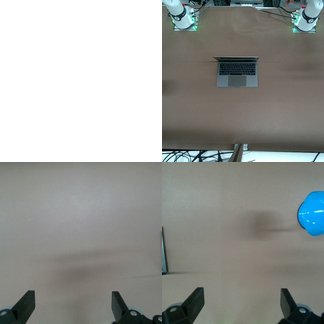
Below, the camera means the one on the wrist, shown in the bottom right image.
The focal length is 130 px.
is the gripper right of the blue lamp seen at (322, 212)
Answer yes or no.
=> no
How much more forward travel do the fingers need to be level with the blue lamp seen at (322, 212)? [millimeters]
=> ~149 millimeters
